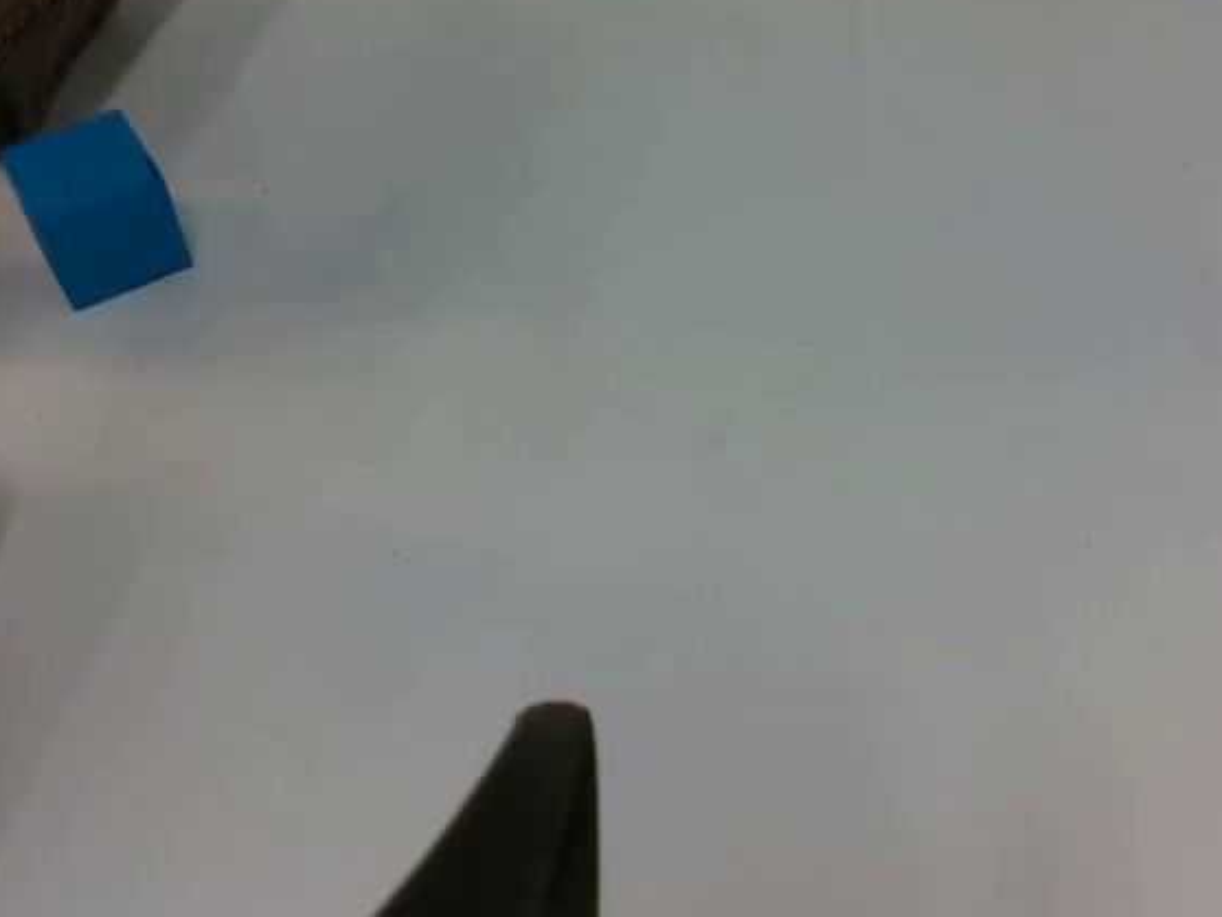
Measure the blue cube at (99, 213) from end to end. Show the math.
Physical span ≈ 6.7 cm
Edge pixels: (65, 127), (131, 290)
Apparent span = √((131 - 65)² + (290 - 127)²) = 176 px
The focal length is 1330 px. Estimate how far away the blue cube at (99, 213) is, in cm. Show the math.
Depth = focal length × physical span / apparent span = 1330 × 6.7 / 176 = 50.6 cm
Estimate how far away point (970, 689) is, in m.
0.426
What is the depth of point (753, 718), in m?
0.419
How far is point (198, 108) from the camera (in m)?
0.619
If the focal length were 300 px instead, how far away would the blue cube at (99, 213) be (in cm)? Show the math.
Depth = focal length × physical span / apparent span = 300 × 6.7 / 176 = 11.4 cm
